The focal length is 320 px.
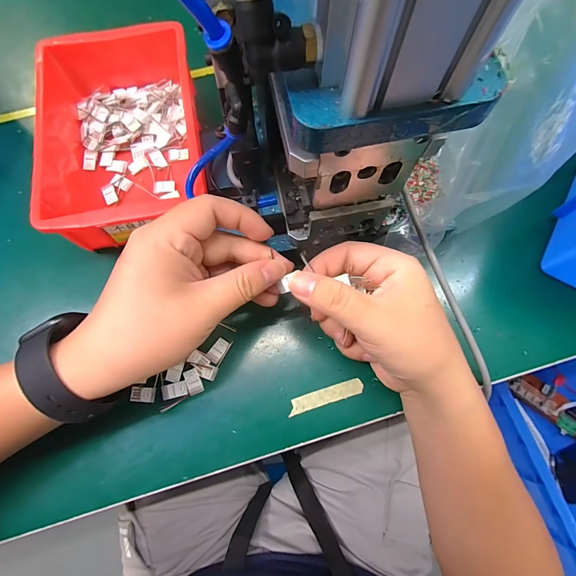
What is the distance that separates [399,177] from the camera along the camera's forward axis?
0.653ft

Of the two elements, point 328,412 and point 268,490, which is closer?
point 328,412

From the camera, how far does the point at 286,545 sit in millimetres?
381

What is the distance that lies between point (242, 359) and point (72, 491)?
161 millimetres

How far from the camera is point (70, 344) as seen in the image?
7.05 inches

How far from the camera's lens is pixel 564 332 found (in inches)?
11.10

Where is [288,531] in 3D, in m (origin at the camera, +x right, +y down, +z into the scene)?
(0.000, 0.302, 0.395)

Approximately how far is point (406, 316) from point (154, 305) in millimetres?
148

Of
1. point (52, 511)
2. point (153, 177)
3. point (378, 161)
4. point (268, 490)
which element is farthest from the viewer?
point (268, 490)

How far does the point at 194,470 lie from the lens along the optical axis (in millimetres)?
250

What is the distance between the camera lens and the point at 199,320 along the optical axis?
0.188m

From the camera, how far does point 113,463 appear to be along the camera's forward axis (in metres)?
0.250

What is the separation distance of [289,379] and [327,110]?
0.203m

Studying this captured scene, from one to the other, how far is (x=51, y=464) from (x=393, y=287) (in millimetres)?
288

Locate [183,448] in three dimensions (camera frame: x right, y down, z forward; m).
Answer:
(-0.083, 0.128, 0.253)

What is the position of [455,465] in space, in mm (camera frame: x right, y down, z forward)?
(115, 122, 221)

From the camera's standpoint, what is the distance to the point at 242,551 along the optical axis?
359 millimetres

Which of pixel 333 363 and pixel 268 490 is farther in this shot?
pixel 268 490

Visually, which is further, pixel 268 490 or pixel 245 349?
pixel 268 490

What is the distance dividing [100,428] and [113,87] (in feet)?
1.105

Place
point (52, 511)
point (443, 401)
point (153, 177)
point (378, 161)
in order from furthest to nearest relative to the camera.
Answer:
point (153, 177)
point (52, 511)
point (443, 401)
point (378, 161)

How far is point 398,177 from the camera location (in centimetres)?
19.9

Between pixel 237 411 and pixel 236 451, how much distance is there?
30 mm
